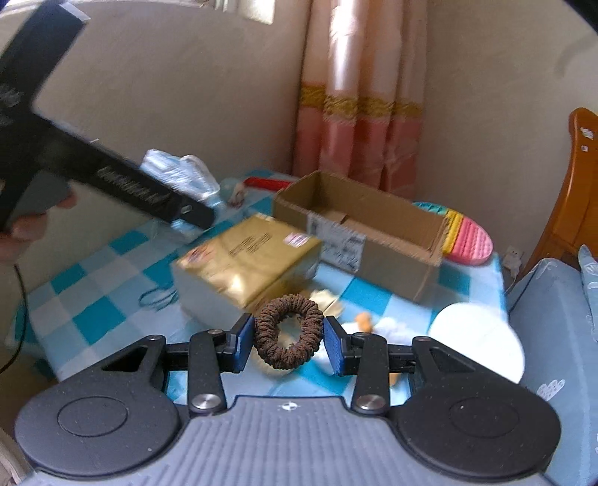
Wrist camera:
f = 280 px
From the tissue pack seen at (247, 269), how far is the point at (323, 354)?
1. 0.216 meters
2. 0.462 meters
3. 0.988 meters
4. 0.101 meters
4.
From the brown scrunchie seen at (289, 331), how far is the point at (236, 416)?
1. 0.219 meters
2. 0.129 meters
1.
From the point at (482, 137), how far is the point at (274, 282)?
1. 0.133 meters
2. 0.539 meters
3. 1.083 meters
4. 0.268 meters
3.
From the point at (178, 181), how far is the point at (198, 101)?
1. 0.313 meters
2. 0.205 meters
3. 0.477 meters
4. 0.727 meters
1.
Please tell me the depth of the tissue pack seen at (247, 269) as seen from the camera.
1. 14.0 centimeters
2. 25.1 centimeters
2.
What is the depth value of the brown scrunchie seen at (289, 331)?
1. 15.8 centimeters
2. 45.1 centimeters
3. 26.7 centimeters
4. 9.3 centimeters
3.
